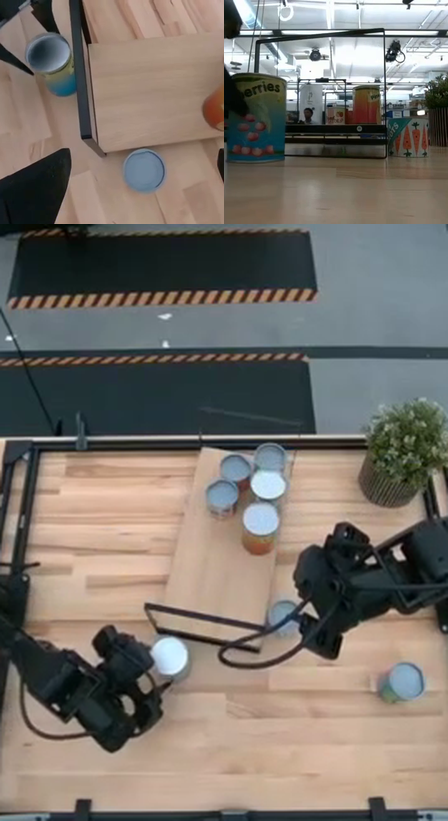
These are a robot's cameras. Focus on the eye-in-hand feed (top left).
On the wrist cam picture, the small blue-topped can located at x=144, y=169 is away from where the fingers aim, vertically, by 13 centimetres down.
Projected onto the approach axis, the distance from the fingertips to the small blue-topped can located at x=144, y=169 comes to 18 centimetres.
